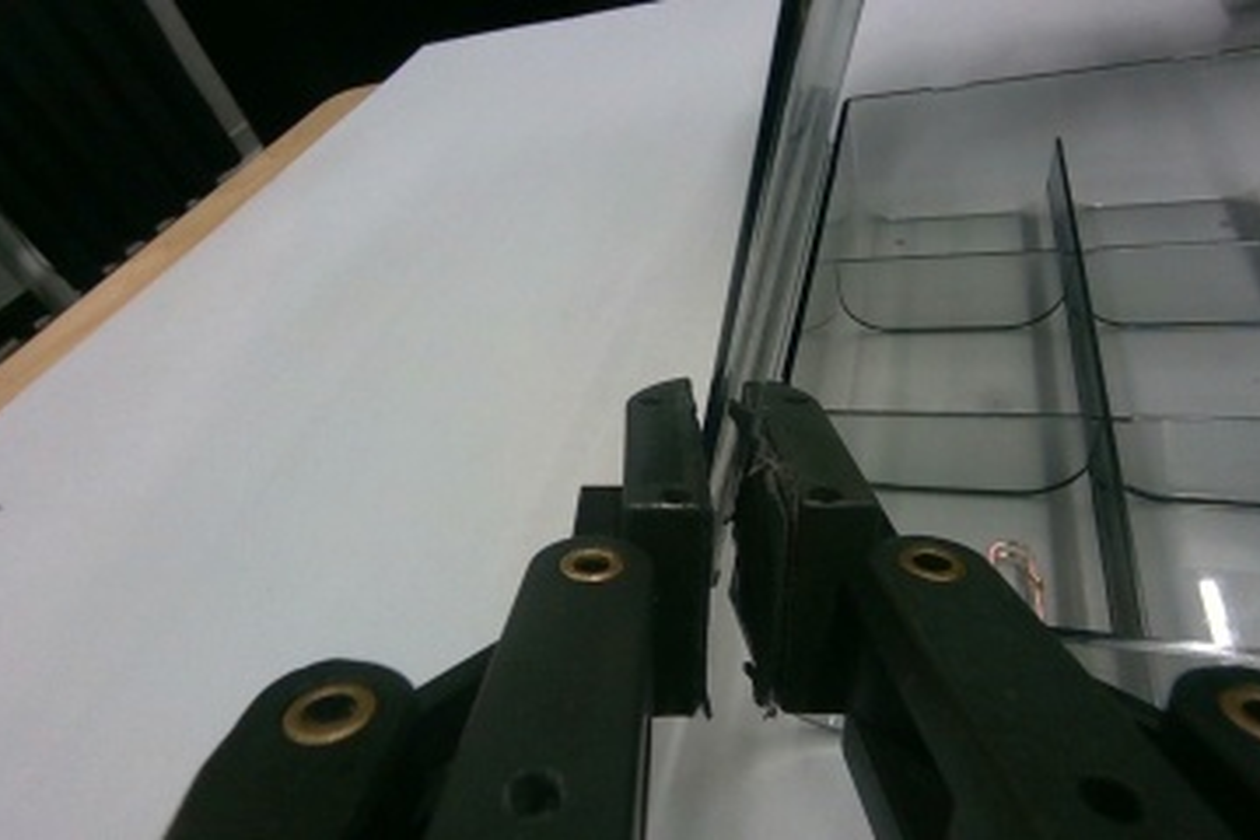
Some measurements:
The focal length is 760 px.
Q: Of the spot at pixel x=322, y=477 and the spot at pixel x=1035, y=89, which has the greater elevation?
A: The spot at pixel x=1035, y=89.
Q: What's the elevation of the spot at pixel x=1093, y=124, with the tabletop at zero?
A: 0.027 meters.
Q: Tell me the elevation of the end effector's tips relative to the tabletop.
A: 0.063 meters.
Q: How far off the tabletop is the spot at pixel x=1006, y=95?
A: 0.039 meters.
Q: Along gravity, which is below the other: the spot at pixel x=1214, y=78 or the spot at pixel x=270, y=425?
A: The spot at pixel x=270, y=425.
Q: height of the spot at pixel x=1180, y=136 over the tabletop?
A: 0.020 meters.
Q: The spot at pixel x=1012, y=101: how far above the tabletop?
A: 0.037 meters.
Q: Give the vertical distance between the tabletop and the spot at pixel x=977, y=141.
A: 0.025 meters.
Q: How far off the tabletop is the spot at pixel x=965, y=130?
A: 0.030 meters.
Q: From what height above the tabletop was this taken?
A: 0.146 meters.
